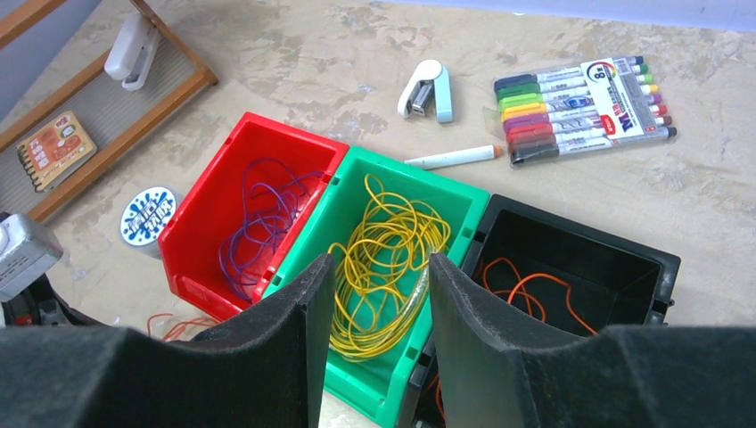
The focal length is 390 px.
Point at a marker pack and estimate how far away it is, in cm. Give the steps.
Position in the image: (584, 107)
Edge pixels: (487, 125), (659, 94)
Size in the image = sqrt((659 - 487)^2 + (125 - 94)^2) = 175 px
True size ≈ 15.7 cm
Depth = focal length * true size / size in the image = 390 * 15.7 / 175 = 35.0 cm
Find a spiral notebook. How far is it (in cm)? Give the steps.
Position in the image: (59, 147)
Edge pixels: (27, 172), (85, 131)
Size in the image = sqrt((85 - 27)^2 + (172 - 131)^2) = 71 px
True size ≈ 8.4 cm
Depth = focal length * true size / size in the image = 390 * 8.4 / 71 = 46.1 cm
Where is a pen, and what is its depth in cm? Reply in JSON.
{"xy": [489, 152], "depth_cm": 36.6}
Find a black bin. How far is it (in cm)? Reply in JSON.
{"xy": [620, 274], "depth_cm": 27.0}
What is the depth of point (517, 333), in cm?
7.4
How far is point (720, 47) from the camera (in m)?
0.366
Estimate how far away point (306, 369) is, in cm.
9.3
